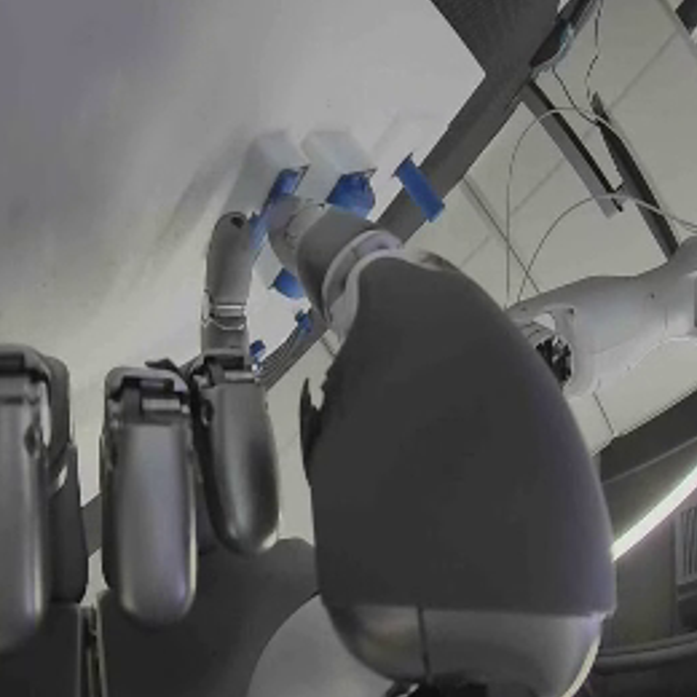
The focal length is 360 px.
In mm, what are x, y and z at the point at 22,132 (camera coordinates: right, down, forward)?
(-58, -32, 43)

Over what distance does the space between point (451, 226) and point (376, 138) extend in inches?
58.76

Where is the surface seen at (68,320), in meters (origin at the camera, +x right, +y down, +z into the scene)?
(-0.088, -0.007, 0.091)

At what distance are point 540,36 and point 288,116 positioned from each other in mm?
498

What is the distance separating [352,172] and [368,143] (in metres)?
0.054

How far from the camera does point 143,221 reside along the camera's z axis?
0.092 metres

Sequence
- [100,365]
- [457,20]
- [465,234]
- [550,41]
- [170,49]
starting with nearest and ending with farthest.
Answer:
1. [170,49]
2. [100,365]
3. [457,20]
4. [550,41]
5. [465,234]

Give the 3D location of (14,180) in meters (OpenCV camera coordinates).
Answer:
(-0.065, -0.027, 0.048)

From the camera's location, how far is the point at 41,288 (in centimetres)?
7.3

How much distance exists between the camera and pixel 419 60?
0.160m

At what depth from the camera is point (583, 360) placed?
37.0 centimetres

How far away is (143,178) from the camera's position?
8.0 cm

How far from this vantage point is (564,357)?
0.382 meters

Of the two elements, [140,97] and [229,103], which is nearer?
[140,97]

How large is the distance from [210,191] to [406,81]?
11.8cm

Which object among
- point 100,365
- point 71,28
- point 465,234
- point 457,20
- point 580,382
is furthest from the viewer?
point 465,234

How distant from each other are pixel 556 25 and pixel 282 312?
581 mm

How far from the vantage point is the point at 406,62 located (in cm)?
15.1

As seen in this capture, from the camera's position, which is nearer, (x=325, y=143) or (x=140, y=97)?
(x=140, y=97)

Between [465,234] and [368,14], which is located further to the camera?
[465,234]

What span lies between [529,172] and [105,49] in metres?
1.643

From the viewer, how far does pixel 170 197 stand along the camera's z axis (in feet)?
0.313

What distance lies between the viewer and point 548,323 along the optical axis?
392 mm
